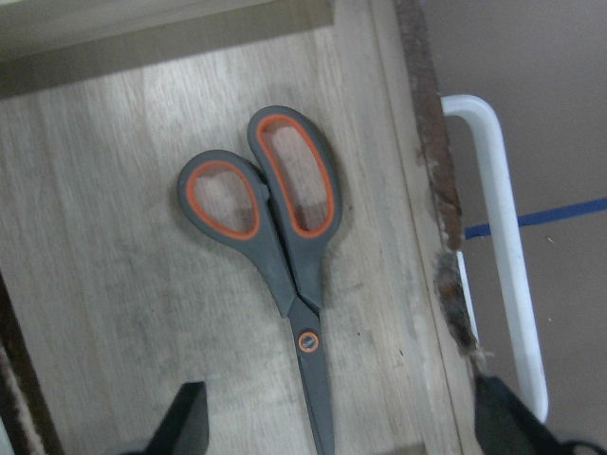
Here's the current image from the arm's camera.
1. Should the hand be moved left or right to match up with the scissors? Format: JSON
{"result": "left"}
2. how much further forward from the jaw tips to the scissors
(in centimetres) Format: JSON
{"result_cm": 7.1}
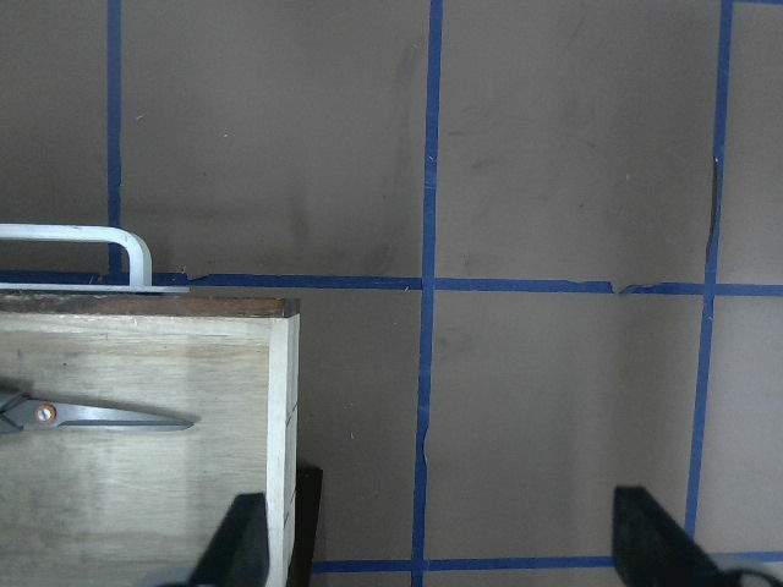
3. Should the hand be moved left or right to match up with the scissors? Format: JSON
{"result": "left"}
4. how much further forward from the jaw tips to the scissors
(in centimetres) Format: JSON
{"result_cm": 15.6}
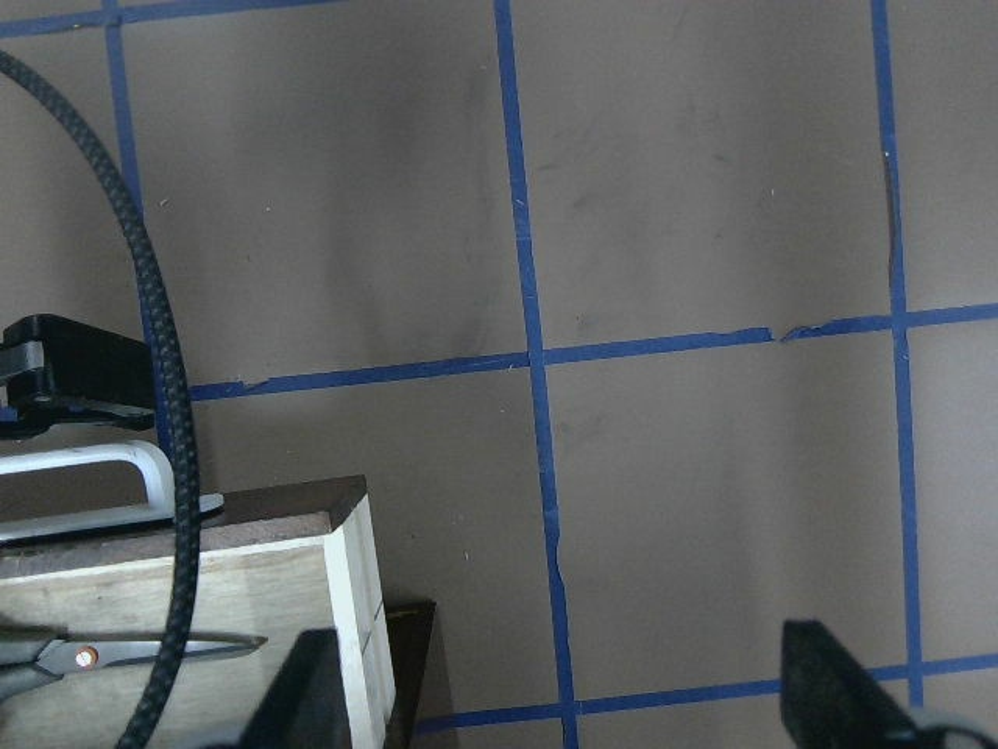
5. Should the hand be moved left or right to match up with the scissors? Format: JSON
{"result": "left"}
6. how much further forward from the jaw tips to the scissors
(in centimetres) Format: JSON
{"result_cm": 18.1}
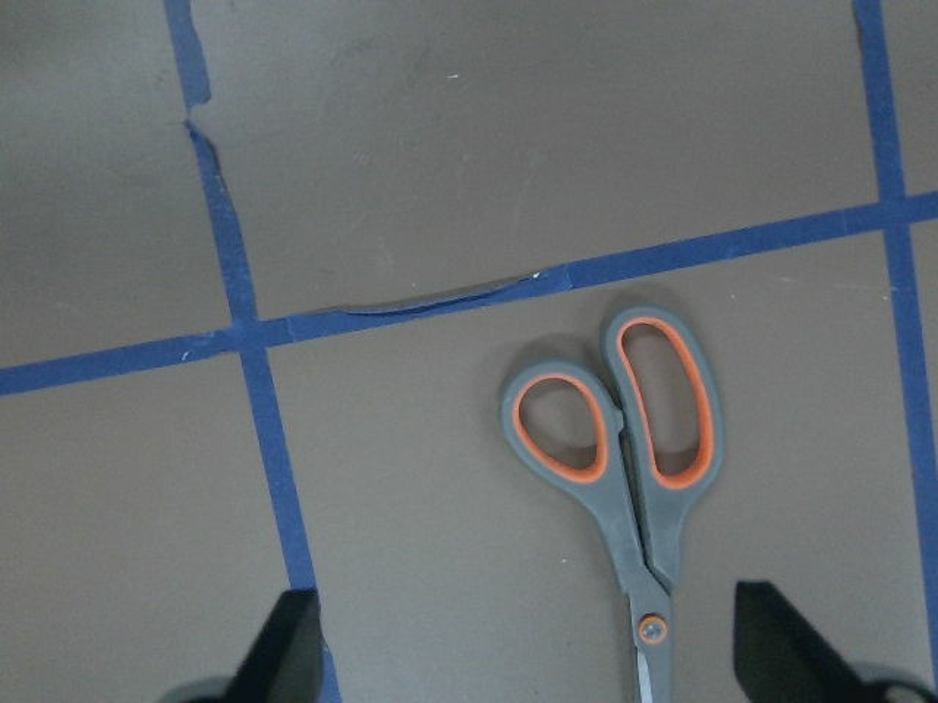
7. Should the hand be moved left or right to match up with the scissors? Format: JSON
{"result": "right"}
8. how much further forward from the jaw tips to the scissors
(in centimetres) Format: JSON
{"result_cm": 9.1}
